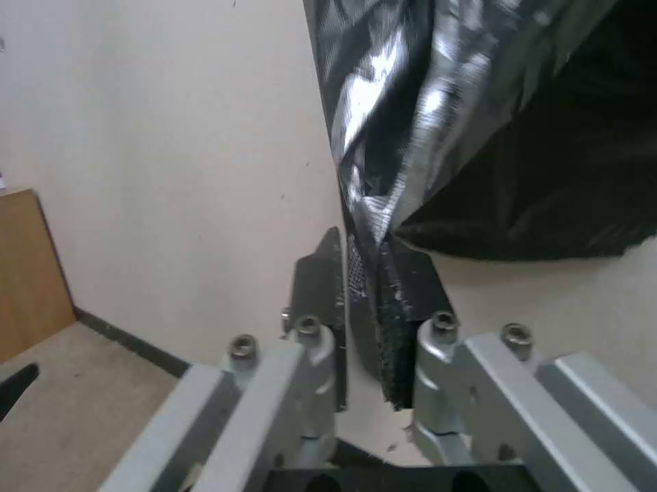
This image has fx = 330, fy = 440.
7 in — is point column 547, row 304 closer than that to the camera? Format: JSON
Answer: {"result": false}
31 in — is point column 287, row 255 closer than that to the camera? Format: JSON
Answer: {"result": true}
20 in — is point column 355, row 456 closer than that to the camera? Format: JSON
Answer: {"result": false}
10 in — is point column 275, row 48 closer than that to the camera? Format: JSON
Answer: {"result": false}
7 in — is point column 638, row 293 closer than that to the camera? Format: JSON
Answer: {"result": false}
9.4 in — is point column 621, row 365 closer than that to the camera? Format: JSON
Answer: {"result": false}
